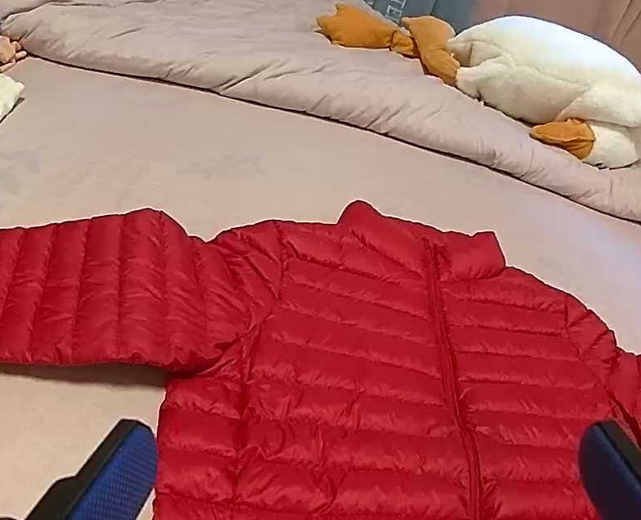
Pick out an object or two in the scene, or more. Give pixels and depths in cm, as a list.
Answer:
- white goose plush (562, 90): 83.4 cm
- rumpled grey duvet (250, 49): 79.3 cm

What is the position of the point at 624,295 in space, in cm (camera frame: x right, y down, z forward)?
(43.3, 4.8, 63.1)

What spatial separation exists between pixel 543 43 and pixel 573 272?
492mm

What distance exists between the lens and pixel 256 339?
386 mm

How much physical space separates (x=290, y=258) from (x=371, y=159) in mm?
319

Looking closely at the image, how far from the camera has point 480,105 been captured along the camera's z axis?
35.79 inches

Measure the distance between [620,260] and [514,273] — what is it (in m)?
0.32

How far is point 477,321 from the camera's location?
472mm

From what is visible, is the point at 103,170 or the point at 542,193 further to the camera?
the point at 542,193

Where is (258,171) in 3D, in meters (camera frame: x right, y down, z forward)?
(-0.079, -0.110, 0.625)

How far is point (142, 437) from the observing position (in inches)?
4.04

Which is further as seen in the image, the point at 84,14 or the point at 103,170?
the point at 84,14

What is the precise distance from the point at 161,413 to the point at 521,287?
1.270 ft

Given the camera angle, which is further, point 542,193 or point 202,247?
point 542,193

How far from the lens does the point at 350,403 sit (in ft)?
1.17

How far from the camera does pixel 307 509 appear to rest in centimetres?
28.7

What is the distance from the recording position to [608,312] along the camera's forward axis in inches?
23.02

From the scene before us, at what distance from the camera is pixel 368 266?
489 millimetres
